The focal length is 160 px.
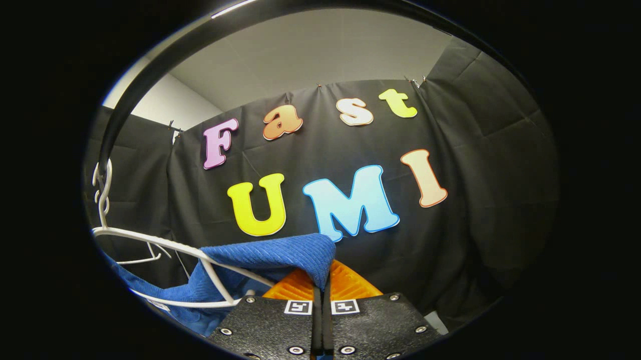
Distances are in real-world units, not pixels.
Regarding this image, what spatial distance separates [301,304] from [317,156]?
678mm

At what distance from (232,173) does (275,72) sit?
1947mm

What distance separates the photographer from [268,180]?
2.306ft

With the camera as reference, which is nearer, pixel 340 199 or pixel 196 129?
pixel 340 199

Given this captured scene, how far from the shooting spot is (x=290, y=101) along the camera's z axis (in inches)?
32.21

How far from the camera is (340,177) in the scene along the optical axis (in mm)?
668

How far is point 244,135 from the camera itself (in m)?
0.791

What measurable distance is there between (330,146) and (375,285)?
28.44 inches

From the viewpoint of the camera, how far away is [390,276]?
20.63 inches

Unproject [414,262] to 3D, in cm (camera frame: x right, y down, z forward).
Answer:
(40.1, 38.9, 53.4)

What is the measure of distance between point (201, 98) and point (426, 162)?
2.899m

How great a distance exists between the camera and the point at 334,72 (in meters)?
1.837

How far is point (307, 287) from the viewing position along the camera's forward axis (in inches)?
3.33

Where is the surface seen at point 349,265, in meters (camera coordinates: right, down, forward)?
(0.105, 0.364, 0.554)

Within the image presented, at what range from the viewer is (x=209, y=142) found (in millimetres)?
808

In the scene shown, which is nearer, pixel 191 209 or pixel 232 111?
pixel 191 209

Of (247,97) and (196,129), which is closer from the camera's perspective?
(196,129)
